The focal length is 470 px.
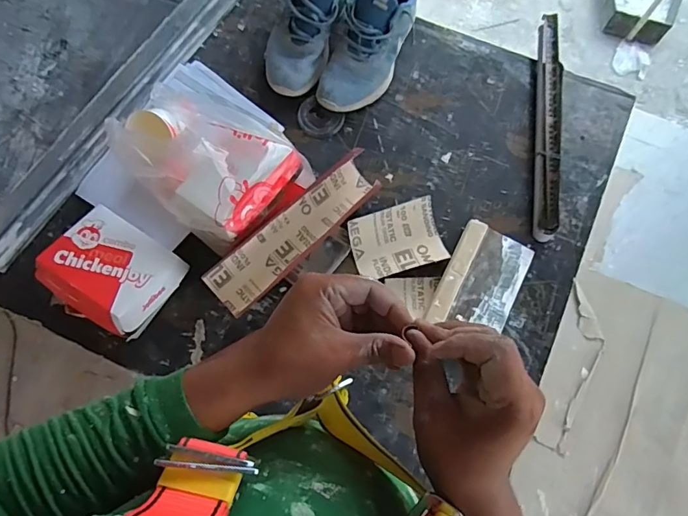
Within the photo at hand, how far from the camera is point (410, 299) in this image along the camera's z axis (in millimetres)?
739

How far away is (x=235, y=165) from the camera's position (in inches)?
26.66

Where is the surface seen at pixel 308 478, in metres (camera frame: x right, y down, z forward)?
(-0.027, 0.167, 0.340)

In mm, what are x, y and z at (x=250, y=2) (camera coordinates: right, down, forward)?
(-175, -466, 887)

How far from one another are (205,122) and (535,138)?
54.1 centimetres

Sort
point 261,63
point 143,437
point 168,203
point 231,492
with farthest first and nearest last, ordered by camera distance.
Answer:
point 261,63 → point 168,203 → point 143,437 → point 231,492

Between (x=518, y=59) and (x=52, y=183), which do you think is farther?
(x=518, y=59)

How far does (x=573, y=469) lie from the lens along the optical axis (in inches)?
54.36

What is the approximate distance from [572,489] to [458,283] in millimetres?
1025

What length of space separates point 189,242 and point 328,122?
1.030 feet

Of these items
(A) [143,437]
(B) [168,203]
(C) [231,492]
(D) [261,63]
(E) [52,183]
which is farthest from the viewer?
(D) [261,63]

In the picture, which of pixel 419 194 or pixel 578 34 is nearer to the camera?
pixel 419 194

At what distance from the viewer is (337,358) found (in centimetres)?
33.3

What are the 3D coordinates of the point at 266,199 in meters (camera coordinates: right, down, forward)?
(-0.114, -0.082, 0.675)

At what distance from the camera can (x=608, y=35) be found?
6.660 ft

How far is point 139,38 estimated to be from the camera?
857 millimetres

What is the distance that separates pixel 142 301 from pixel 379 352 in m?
0.434

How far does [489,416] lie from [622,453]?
4.597 feet

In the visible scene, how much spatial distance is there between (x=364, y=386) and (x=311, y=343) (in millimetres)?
388

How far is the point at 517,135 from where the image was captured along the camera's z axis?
83.9cm

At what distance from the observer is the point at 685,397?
1.469 meters

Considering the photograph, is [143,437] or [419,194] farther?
[419,194]

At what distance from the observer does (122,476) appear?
1.069 feet
